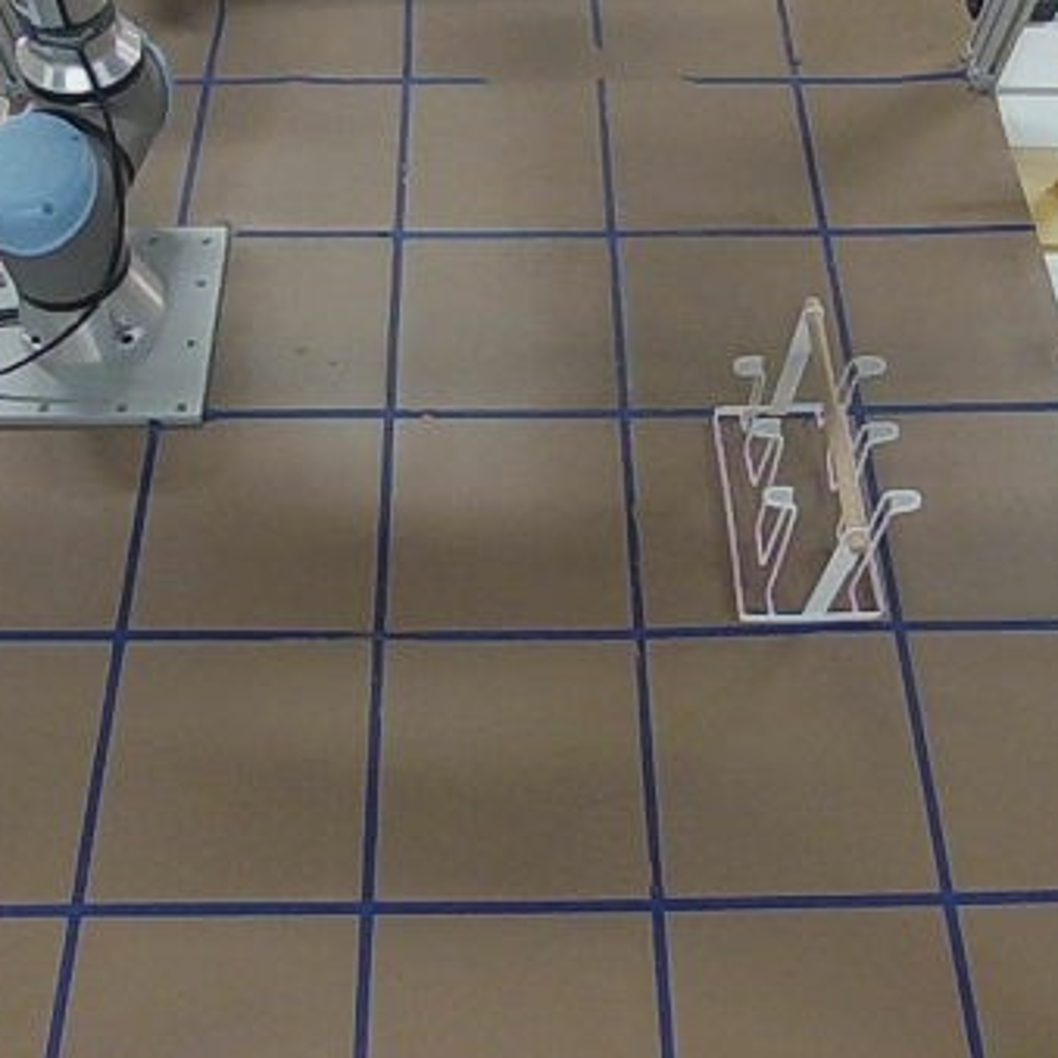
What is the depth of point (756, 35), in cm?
145.1
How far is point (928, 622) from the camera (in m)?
1.062
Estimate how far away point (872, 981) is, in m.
0.913
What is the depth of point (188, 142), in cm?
136.9
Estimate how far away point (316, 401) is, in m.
1.187
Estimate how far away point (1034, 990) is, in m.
0.908
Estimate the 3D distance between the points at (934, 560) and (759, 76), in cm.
66.3
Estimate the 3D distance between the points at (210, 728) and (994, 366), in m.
0.861
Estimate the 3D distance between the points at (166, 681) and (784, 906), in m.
0.568
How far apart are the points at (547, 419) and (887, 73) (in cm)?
65.5
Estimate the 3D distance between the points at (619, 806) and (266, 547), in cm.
40.8
